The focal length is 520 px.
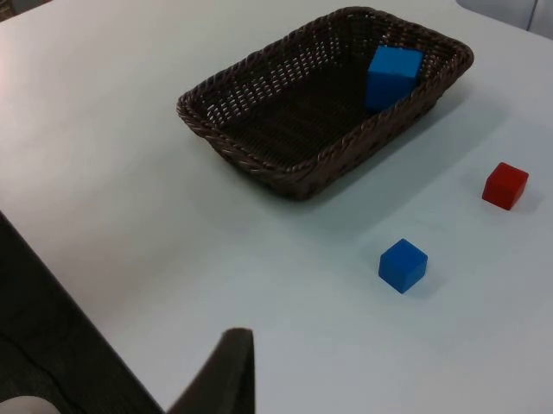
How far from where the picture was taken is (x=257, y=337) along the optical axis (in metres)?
0.450

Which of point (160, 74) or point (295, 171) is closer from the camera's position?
point (295, 171)

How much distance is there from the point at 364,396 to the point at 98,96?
1.724ft

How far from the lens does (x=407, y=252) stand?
0.467 metres

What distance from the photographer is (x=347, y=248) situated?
509 mm

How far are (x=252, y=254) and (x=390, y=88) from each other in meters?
0.248

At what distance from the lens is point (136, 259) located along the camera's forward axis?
51.6 centimetres

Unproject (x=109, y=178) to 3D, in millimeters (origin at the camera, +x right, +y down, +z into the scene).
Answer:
(-187, -49, 598)

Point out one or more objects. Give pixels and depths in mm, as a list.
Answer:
- red block (505, 185): 515 mm
- basket (260, 163): 490 mm
- large blue block (394, 77): 580 mm
- small blue block (403, 265): 458 mm

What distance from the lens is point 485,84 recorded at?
67.6 cm

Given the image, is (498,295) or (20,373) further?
(20,373)

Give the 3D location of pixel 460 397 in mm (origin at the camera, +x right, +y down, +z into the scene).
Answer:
(140, 133, 405)

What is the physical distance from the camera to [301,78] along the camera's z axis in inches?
25.99

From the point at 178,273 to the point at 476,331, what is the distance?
0.269 meters

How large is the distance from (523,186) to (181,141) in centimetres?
37.8

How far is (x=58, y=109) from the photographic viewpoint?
695 millimetres

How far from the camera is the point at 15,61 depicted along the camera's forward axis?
0.786m

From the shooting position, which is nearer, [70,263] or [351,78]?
[70,263]
